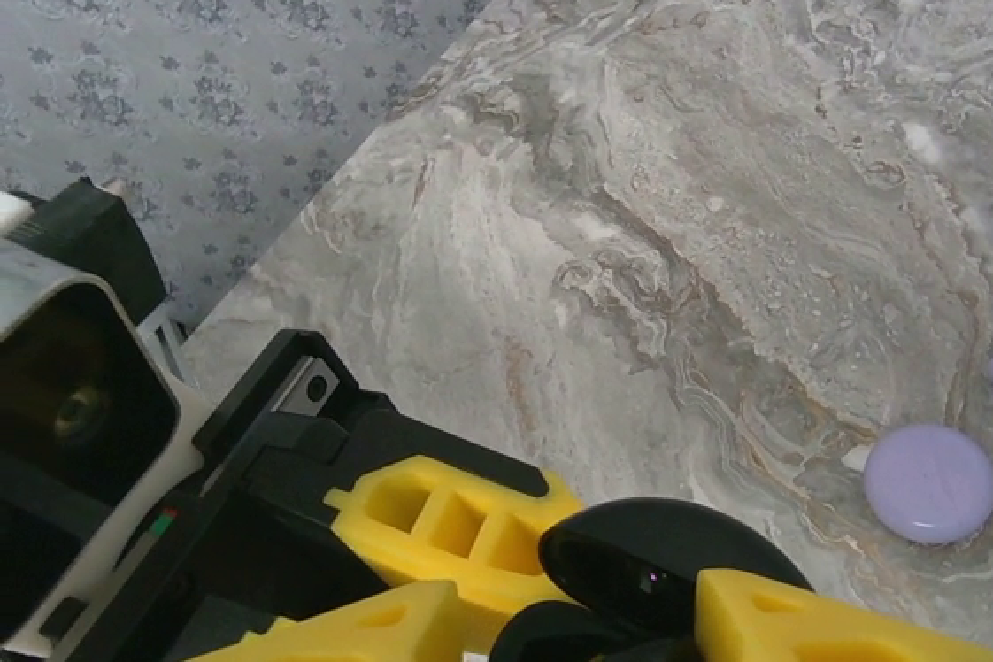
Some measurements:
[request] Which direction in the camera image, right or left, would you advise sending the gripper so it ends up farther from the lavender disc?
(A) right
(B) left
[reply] B
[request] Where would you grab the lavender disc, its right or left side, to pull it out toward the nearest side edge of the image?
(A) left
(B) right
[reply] B
